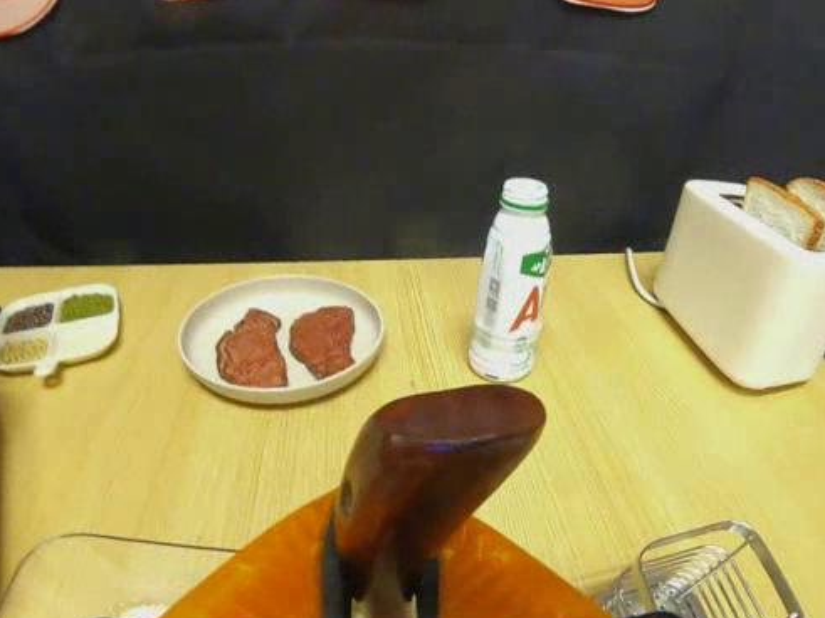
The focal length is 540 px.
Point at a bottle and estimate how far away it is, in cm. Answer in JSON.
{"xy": [514, 257], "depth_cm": 41.8}
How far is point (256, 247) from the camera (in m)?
0.765
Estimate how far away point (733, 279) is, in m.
0.423
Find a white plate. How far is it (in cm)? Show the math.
Pixel: (291, 296)
Edges: (178, 340), (382, 340)
Apparent size = 382 - 178 = 204 px
Physical size ≈ 20.5 cm
Distance = focal length * physical size / apparent size = 540 * 20.5 / 204 = 54.3 cm
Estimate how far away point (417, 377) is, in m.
0.485
